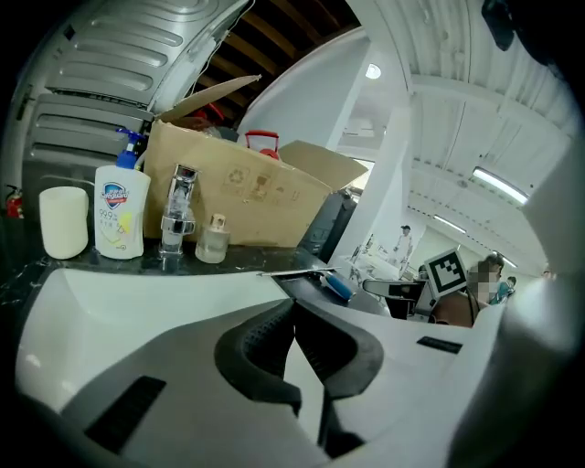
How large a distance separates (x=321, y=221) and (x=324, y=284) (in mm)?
880

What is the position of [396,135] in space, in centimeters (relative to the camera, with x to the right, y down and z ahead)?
(119.6, -113.4, 117.4)

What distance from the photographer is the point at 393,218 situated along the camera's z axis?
5162mm

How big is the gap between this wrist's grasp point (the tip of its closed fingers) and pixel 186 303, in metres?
0.181

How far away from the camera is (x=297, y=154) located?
749mm

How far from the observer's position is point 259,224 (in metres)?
0.404

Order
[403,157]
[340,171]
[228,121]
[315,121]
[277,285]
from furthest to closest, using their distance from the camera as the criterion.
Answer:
[228,121] → [403,157] → [315,121] → [340,171] → [277,285]

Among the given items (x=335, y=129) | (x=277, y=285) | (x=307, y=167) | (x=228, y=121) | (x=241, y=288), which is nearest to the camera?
(x=241, y=288)

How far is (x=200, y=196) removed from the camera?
0.264 metres

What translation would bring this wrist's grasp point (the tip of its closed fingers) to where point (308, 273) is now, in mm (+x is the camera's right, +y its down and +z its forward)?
(40, 70, 300)

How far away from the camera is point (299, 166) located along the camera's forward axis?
666 millimetres

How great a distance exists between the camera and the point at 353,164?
2.000ft

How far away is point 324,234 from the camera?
136.1 centimetres

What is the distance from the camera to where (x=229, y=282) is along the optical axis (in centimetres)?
25.2

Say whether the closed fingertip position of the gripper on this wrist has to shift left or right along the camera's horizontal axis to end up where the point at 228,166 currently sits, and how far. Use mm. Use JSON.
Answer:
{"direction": "left", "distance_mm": 145}

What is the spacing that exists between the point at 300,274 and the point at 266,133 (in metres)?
0.446

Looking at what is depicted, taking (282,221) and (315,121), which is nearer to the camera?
(282,221)

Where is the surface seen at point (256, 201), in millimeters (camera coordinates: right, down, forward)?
(-95, -84, 352)

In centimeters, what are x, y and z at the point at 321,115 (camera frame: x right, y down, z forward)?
(20.1, -83.3, 78.9)

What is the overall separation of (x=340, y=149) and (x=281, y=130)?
553.6 cm

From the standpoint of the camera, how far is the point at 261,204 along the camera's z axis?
366mm

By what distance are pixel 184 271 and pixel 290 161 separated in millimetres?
716

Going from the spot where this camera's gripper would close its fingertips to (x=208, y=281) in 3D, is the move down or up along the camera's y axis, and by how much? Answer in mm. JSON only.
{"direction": "down", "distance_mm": 36}

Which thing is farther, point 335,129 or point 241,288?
point 335,129

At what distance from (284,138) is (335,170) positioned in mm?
690

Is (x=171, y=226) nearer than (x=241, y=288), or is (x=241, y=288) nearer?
(x=171, y=226)

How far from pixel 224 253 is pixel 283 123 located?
128.3cm
